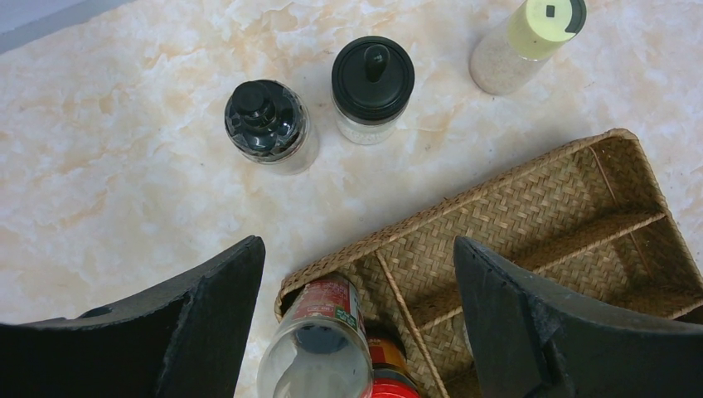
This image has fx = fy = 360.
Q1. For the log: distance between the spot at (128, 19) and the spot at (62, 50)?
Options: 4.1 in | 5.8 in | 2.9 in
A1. 2.9 in

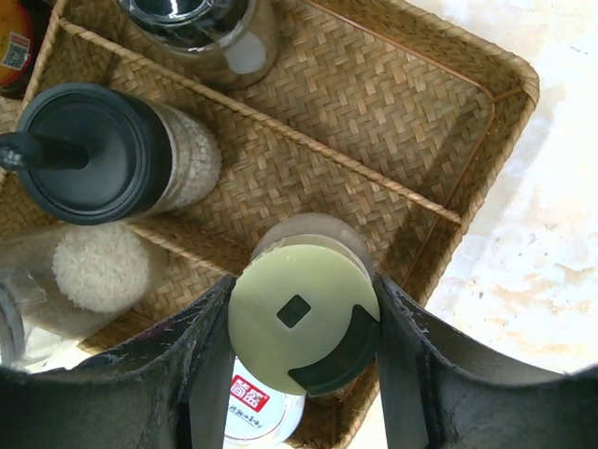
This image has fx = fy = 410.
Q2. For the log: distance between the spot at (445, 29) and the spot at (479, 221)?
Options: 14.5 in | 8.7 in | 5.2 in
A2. 5.2 in

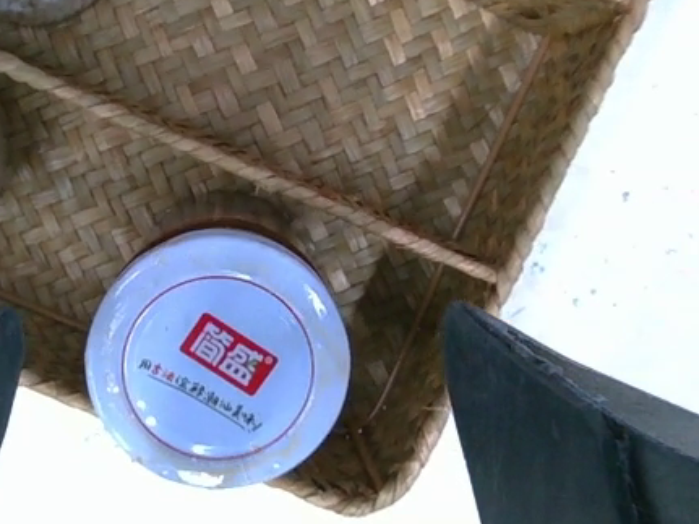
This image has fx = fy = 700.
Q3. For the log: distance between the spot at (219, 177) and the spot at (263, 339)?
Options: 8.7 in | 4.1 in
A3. 4.1 in

